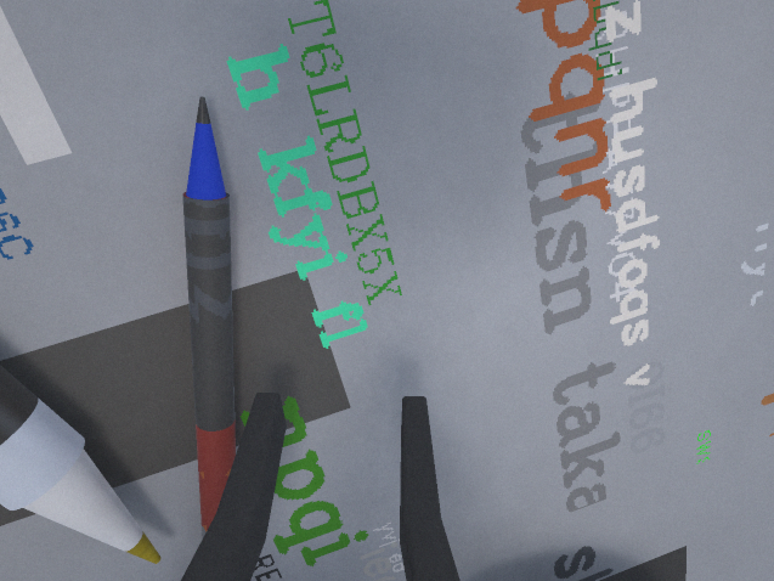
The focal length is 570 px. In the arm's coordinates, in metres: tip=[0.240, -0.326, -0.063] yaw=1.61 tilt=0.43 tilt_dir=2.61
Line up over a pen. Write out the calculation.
Pen: at (210, 315)
Where the gripper would land: (332, 368)
Offset right in the picture ≈ -0.023 m
Offset up in the picture ≈ 0.020 m
Picture right, in the arm's axes = (cos(yaw), sin(yaw)) = (cos(1.61), sin(1.61)) = (-0.039, 0.999)
Picture up, in the arm's axes = (-sin(yaw), cos(yaw)) = (-0.999, -0.039)
Move = offset right · picture right + offset up · picture up = -0.023 · (-0.039, 0.999) + 0.020 · (-0.999, -0.039) = (-0.019, -0.024) m
Goal = tip + move = (0.240, -0.326) + (-0.019, -0.024) = (0.221, -0.350) m
Length of the move = √((-0.019)² + (-0.024)²) = 0.031 m
Lined up before the move (within 0.02 m)? 0.031 ≥ 0.02, so no
